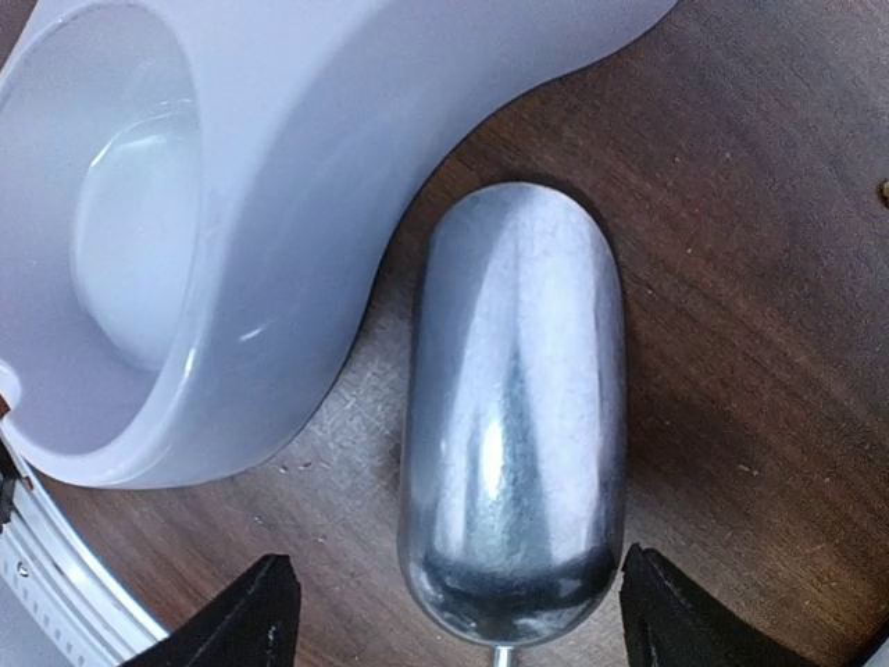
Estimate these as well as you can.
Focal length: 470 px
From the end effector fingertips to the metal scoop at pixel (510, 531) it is 16 millimetres.
